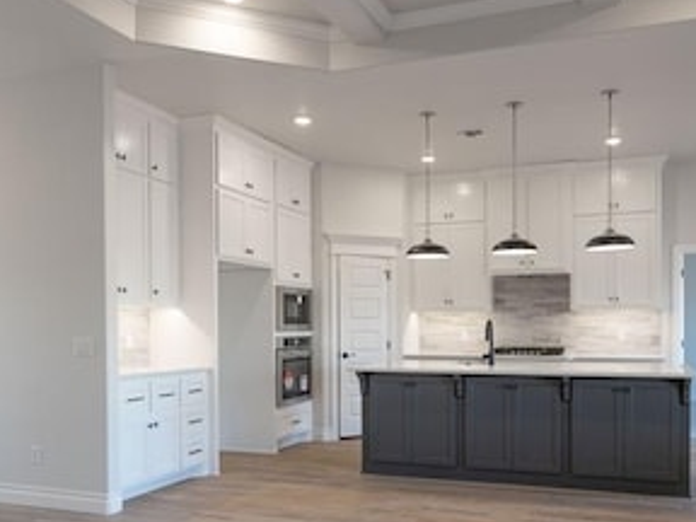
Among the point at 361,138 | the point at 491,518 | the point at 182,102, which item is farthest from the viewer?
the point at 361,138

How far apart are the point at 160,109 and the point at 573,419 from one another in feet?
13.4

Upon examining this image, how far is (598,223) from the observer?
7.57 meters

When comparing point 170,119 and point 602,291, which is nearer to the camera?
point 170,119

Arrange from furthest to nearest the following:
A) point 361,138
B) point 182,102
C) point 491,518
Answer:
point 361,138
point 182,102
point 491,518

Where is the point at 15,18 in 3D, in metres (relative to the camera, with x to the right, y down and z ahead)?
(-1.90, -1.37, 4.30)

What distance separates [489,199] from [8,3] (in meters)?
5.36

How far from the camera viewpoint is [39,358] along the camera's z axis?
4969 mm

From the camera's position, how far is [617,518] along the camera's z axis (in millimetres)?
4254

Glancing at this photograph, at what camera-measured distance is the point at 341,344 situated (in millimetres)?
7744

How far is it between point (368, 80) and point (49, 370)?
3.05 m

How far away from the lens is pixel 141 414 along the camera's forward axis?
511 cm

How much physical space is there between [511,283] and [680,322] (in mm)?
1882

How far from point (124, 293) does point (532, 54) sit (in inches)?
133

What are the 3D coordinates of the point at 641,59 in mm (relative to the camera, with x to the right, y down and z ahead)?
(1975, -1333, 4780)

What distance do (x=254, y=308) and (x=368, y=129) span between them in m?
2.08

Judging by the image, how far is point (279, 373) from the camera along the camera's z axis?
7.04 meters

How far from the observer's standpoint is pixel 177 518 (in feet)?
14.7

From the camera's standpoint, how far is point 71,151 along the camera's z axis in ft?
16.4

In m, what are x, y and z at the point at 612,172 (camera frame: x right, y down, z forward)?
(2.83, -0.91, 7.49)

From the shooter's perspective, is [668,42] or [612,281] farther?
[612,281]

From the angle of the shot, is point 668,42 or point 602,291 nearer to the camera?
point 668,42

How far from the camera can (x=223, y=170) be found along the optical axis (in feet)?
20.5
